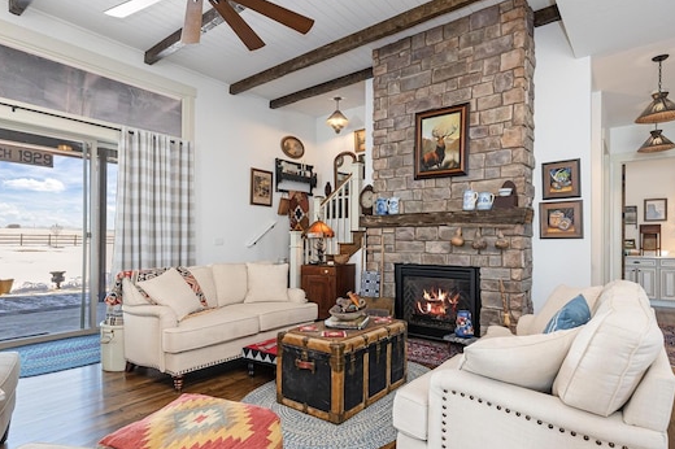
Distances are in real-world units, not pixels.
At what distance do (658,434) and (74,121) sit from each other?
18.0 ft

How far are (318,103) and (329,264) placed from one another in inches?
112

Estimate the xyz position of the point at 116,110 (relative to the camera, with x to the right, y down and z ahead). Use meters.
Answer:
(-2.69, -1.37, 4.91)

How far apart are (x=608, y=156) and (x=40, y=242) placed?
792 centimetres

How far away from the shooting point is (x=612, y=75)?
4.66 metres

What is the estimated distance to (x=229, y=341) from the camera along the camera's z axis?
343cm

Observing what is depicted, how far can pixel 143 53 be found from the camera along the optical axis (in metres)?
5.11

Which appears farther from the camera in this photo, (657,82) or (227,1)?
(657,82)

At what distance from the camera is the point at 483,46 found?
13.9ft

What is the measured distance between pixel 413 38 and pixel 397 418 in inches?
171

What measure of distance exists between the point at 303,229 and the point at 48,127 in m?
3.62

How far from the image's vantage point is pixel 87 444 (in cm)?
219

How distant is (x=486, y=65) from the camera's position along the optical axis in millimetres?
4222

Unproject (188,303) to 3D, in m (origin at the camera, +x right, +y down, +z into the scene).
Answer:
(-1.36, 0.72, 3.63)

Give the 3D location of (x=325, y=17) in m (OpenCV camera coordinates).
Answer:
(-0.13, -2.18, 4.31)

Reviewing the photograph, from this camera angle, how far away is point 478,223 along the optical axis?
4.12m

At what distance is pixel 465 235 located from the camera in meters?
4.30

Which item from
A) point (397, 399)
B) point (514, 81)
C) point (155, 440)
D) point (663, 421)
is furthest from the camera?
point (514, 81)

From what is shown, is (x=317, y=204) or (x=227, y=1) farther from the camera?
(x=317, y=204)

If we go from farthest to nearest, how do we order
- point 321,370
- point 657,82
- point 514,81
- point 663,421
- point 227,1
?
point 657,82 > point 514,81 > point 227,1 > point 321,370 > point 663,421

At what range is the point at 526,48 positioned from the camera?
404 centimetres

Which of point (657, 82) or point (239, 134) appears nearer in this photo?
point (657, 82)

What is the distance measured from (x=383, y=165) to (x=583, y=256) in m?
2.39
